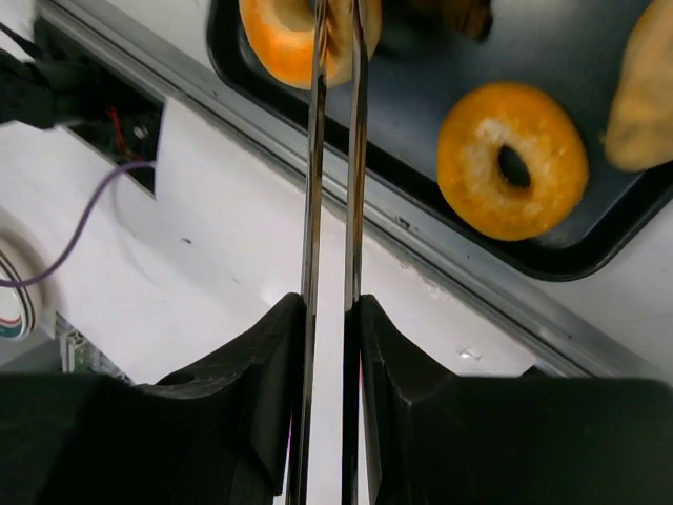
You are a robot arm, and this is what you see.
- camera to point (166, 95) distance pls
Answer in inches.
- 15.7 in.
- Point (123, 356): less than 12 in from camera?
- No.
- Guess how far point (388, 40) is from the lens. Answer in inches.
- 11.3 in.
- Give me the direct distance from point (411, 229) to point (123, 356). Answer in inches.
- 22.4 in.
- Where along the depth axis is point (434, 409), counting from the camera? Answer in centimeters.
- 3.8 cm.
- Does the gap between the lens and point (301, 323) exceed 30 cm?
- No.
